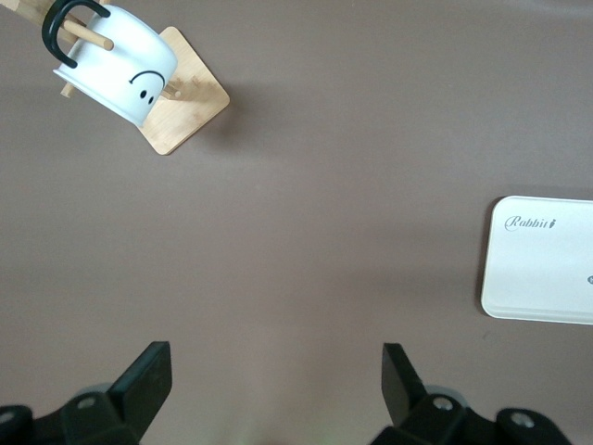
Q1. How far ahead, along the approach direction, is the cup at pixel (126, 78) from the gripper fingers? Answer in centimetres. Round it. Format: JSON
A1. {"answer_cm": 20}

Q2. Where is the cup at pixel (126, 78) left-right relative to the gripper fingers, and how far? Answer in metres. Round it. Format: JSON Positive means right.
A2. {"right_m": -0.16}

